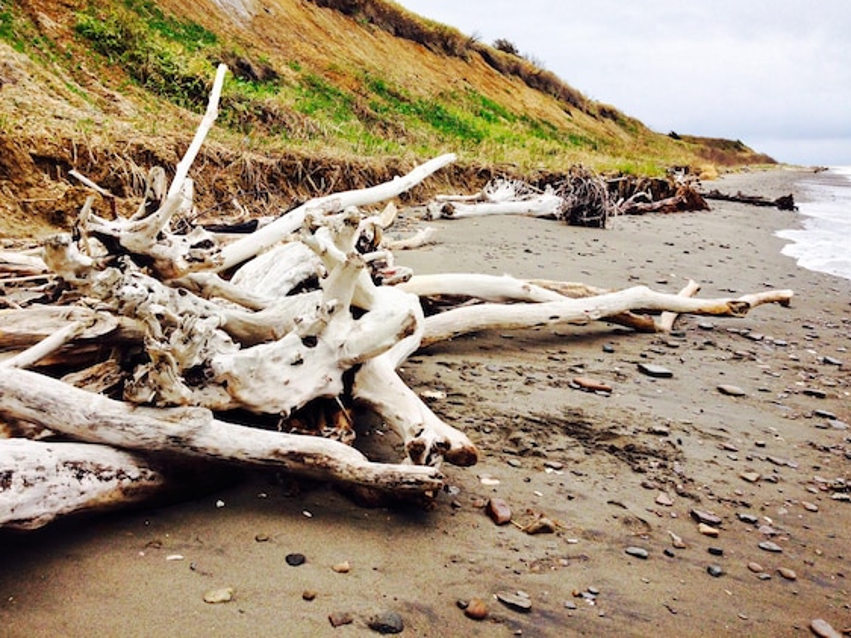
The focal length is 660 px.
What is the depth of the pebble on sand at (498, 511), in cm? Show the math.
Edges: (498, 498), (498, 525)
Actual size: about 10.3 cm
Size in pixels = 525 - 498 = 27 px
Distance = focal length * actual size / size in pixels = 660 * 10.3 / 27 = 251.8 cm
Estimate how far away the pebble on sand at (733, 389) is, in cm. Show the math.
Edges: (716, 387), (746, 394)
Actual size: about 18.9 cm
Size in pixels = sqrt((746 - 716)^2 + (394 - 387)^2) = 31 px
Distance = focal length * actual size / size in pixels = 660 * 18.9 / 31 = 402.4 cm
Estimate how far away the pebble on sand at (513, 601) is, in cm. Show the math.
Edges: (497, 600), (531, 600)
Actual size: about 10.6 cm
Size in pixels = 531 - 497 = 34 px
Distance = focal length * actual size / size in pixels = 660 * 10.6 / 34 = 205.8 cm
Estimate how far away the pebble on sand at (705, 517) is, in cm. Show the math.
Edges: (689, 513), (722, 522)
Actual size: about 13.7 cm
Size in pixels = sqrt((722 - 689)^2 + (522 - 513)^2) = 34 px
Distance = focal length * actual size / size in pixels = 660 * 13.7 / 34 = 265.9 cm
